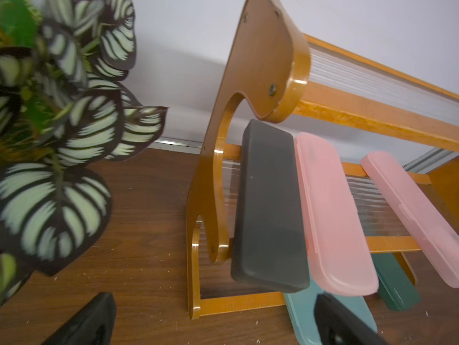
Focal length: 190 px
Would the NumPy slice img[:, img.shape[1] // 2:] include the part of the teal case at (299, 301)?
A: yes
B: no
A
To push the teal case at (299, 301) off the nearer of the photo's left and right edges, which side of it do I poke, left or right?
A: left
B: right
A
